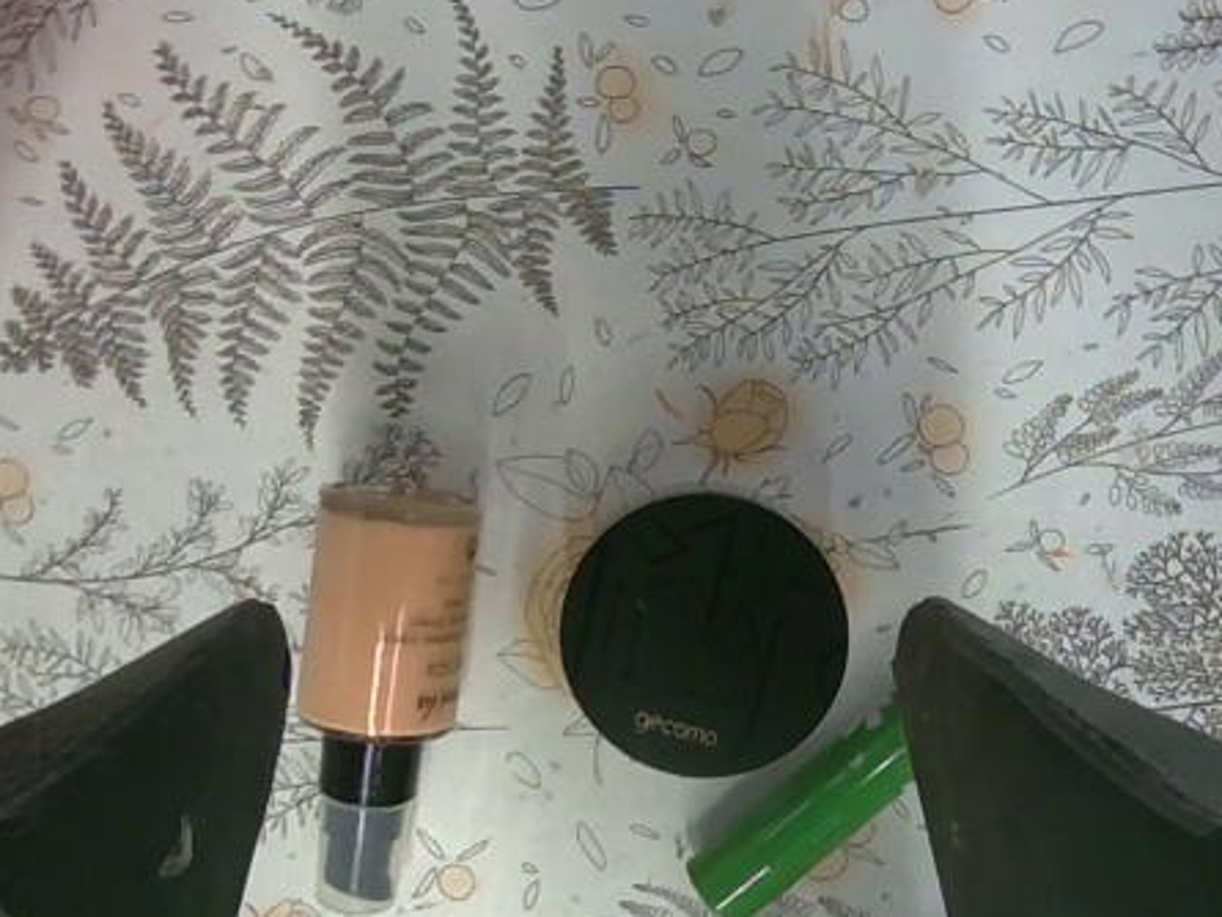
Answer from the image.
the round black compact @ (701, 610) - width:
0.061m
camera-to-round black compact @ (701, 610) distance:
0.255m
